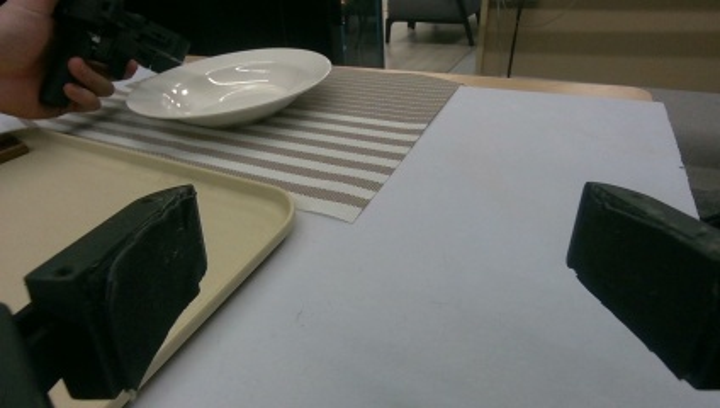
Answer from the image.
Operator: The plate located at column 230, row 84 — depth?
Robot: approx. 45.5cm
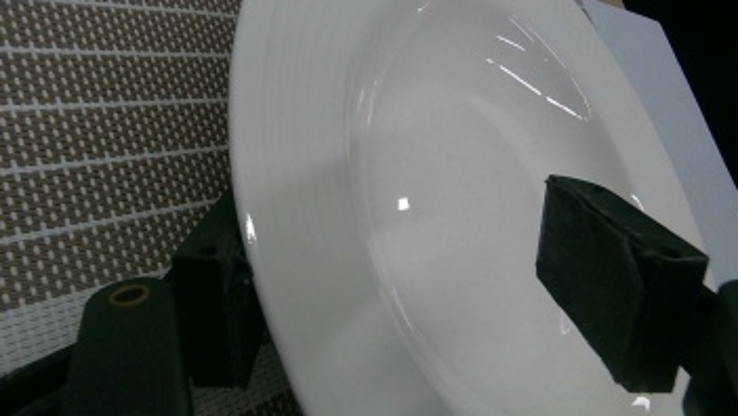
Operator: The plate located at column 446, row 160 — depth?
Robot: approx. 15.3cm
